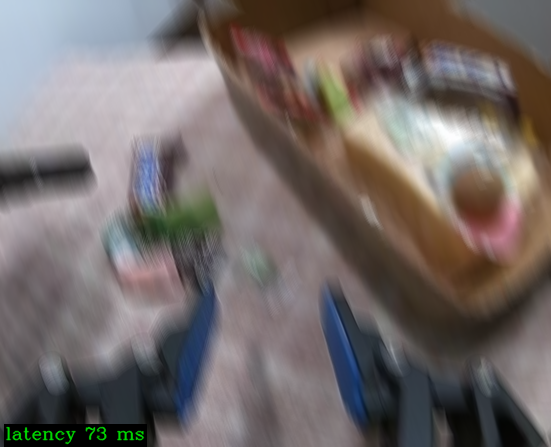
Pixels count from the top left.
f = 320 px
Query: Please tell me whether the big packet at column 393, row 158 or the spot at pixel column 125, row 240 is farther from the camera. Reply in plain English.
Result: Comparing the big packet at column 393, row 158 with the spot at pixel column 125, row 240, the object at greater depth is the spot at pixel column 125, row 240.
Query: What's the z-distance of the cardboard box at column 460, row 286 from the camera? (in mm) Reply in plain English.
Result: In camera coordinates, the cardboard box at column 460, row 286 has a depth of 144 millimeters.
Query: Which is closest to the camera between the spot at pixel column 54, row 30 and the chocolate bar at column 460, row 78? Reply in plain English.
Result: Measured from the camera, the closer of the spot at pixel column 54, row 30 and the chocolate bar at column 460, row 78 is the chocolate bar at column 460, row 78.
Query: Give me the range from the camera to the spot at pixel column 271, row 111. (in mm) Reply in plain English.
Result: As far as I can tell, the spot at pixel column 271, row 111 is 147 millimeters from the camera.
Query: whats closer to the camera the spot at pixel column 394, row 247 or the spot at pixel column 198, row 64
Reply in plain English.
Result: Out of the spot at pixel column 394, row 247 and the spot at pixel column 198, row 64, closest to the camera is the spot at pixel column 394, row 247.
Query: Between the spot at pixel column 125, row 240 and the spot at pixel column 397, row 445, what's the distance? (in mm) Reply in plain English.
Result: distance from the spot at pixel column 125, row 240 to the spot at pixel column 397, row 445 is roughly 205 millimeters
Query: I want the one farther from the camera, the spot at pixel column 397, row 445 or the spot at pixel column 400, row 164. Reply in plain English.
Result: Comparing the spot at pixel column 400, row 164 and the spot at pixel column 397, row 445, the more distant object is the spot at pixel column 400, row 164.
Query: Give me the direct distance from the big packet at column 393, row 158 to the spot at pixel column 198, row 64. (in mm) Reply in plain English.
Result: A string stretched from the big packet at column 393, row 158 to the spot at pixel column 198, row 64 would measure 221 millimeters.
